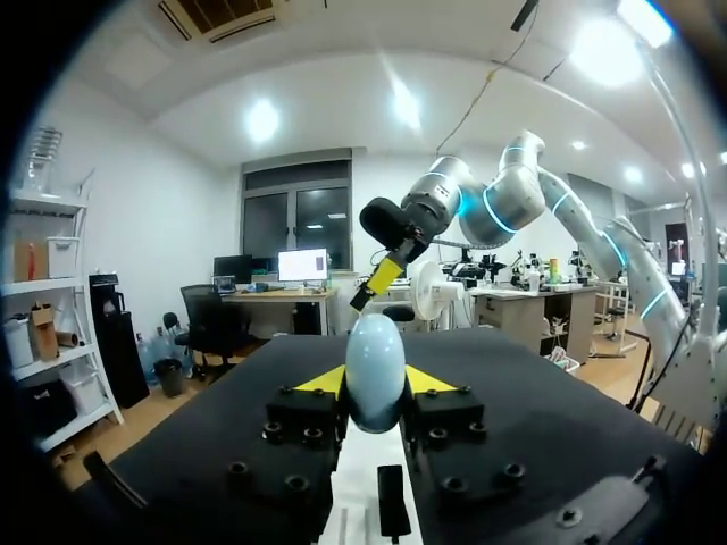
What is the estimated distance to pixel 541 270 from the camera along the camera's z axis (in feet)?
6.006

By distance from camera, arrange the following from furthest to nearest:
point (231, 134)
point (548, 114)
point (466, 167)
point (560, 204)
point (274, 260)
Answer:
point (274, 260), point (231, 134), point (548, 114), point (560, 204), point (466, 167)

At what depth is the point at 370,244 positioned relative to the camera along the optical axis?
9.059ft

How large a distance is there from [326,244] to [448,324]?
1.967 meters

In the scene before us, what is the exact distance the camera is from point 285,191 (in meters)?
2.891

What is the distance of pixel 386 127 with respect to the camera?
2318 mm

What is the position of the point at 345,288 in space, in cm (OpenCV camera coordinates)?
(-30.8, 12.2, 257.8)

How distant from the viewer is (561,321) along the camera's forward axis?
1455mm

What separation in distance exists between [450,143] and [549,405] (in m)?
3.054

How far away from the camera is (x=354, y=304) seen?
35.5 cm

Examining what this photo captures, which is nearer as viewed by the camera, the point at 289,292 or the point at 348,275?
the point at 289,292

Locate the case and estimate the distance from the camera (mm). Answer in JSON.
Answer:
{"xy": [374, 371], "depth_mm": 91}

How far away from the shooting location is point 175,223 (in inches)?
73.21

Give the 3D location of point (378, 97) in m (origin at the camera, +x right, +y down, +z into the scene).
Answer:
(0.043, -1.722, 1.804)

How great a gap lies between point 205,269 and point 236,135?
1.643 metres

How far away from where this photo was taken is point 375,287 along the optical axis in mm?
274

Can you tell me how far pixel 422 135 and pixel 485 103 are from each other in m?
0.900

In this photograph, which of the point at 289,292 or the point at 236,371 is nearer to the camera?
the point at 236,371
